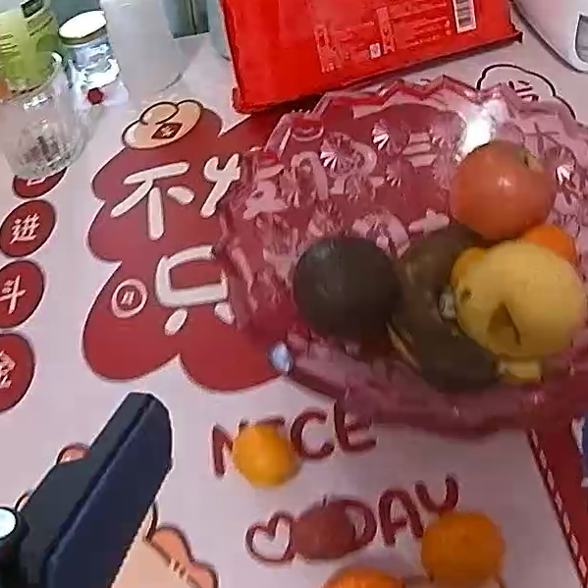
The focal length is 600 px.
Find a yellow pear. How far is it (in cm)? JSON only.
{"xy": [519, 299], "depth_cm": 29.8}
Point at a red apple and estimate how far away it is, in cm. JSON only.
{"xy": [503, 189], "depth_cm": 37.1}
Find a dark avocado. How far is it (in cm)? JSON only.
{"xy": [345, 287], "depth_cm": 30.7}
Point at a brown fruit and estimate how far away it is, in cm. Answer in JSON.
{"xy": [434, 324], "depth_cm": 32.5}
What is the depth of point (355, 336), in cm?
31.7
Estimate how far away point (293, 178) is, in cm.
39.3
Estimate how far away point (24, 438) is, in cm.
31.6
